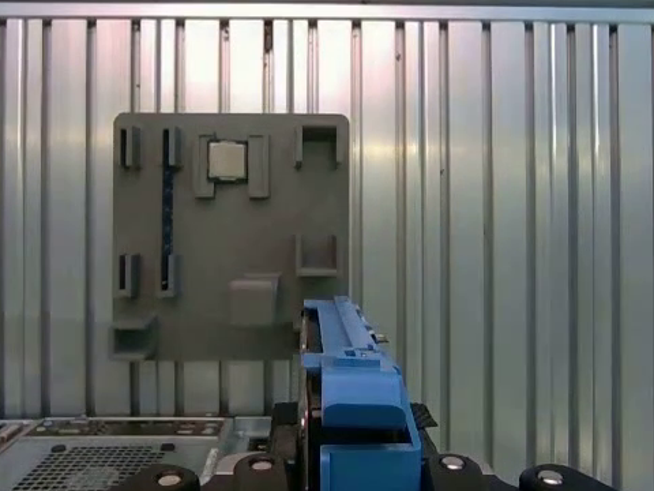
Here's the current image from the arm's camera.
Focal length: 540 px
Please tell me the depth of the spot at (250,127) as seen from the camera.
Roughly 47.1 cm
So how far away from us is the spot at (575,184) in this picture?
Roughly 49.9 cm
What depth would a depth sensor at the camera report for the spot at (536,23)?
Roughly 48.9 cm
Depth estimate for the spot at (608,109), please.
Roughly 49.7 cm
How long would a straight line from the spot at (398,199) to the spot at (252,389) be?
Roughly 21.4 cm
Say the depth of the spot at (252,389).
Roughly 48.6 cm
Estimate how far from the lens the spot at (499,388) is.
Roughly 49.9 cm
